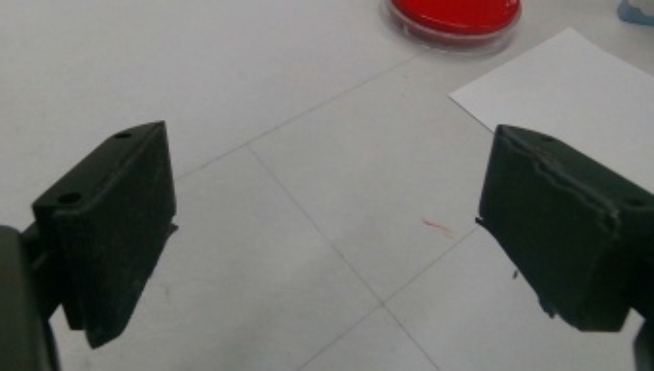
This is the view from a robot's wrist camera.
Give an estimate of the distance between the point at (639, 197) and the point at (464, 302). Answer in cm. 9.7 centimetres
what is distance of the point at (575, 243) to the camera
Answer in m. 0.075 metres
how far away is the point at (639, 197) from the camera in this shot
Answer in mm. 71 millimetres
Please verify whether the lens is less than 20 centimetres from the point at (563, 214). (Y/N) Y
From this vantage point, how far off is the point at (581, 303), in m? 0.074 metres
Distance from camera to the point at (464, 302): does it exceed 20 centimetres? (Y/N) N
